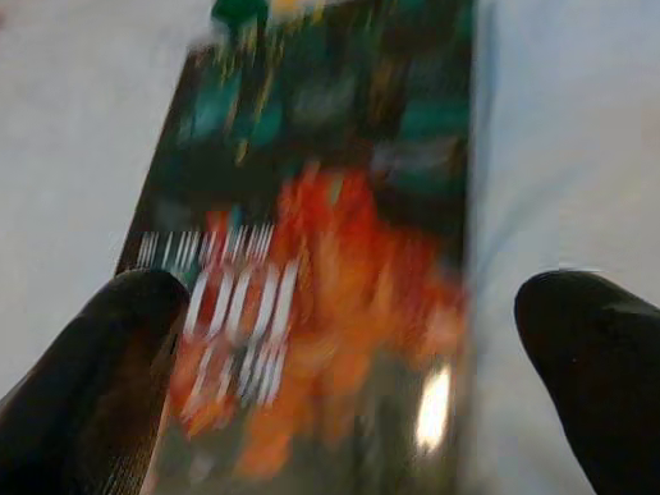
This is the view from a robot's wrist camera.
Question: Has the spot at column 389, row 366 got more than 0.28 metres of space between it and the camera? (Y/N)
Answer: N

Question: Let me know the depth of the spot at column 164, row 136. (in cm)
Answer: roughly 23.0 centimetres

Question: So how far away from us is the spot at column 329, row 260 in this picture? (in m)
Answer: roughly 0.160 metres

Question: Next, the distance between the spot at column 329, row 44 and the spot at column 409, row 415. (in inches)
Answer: roughly 5.6 inches

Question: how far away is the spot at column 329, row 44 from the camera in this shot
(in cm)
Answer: roughly 20.4 centimetres

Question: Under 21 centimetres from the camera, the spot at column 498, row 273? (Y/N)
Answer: Y

